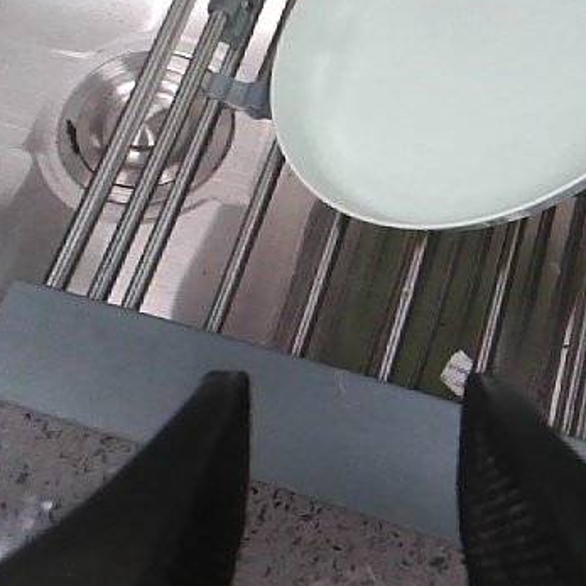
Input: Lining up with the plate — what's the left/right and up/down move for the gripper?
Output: Slide 5.9 cm to the right and 2.0 cm up.
